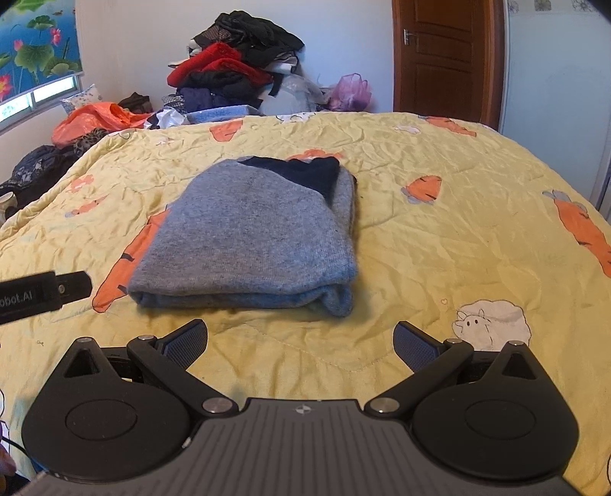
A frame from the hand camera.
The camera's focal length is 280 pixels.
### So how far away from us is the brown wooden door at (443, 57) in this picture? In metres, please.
1.71

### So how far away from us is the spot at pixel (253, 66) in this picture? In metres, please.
1.58

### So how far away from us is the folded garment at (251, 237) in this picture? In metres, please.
0.25

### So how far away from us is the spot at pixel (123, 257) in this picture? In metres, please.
0.29

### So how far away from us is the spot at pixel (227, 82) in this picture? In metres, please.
1.48

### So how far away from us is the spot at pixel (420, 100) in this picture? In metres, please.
1.99

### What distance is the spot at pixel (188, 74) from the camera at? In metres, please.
1.48

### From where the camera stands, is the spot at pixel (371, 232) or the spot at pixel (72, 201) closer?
spot at pixel (371, 232)

